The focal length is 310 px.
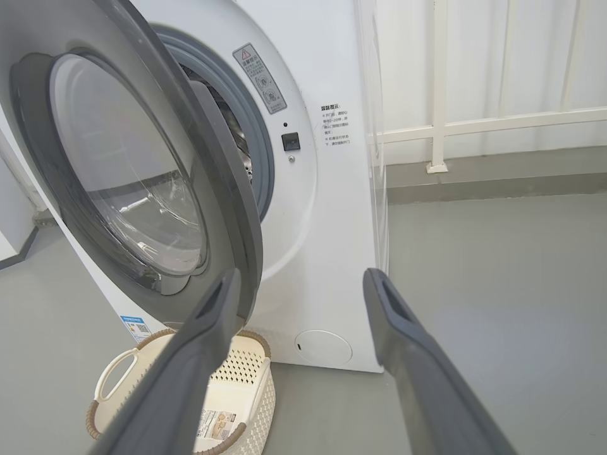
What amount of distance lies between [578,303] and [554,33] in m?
0.761

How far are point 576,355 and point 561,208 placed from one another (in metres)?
0.573

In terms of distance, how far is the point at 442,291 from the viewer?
0.738 meters

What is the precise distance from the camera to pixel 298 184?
1.362 feet

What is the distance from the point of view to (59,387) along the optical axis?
0.677 m

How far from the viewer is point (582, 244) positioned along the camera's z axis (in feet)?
2.575

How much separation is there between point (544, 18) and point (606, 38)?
18.6cm

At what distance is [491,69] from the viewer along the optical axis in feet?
3.092

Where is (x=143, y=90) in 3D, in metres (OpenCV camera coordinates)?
(-0.122, -0.104, 0.226)

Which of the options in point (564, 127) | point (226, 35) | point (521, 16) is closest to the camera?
point (226, 35)

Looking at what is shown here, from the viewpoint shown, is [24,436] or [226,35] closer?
[226,35]

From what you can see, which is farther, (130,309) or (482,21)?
(482,21)

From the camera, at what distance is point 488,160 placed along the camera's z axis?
1.123m

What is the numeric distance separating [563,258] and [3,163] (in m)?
2.322

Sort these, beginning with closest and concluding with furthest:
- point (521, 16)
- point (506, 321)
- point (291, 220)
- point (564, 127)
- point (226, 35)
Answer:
point (226, 35) < point (291, 220) < point (506, 321) < point (521, 16) < point (564, 127)

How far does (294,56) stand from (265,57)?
0.041m

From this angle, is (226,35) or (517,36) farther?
(517,36)

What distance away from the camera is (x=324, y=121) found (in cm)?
34.7

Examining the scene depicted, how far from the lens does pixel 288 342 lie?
56.6cm

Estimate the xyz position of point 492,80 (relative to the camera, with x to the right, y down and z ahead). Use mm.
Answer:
(587, -458, 956)

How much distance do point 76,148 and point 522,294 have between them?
0.905 m

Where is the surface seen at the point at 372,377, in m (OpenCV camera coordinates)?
(0.128, 0.279, 0.573)

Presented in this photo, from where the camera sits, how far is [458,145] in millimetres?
1151
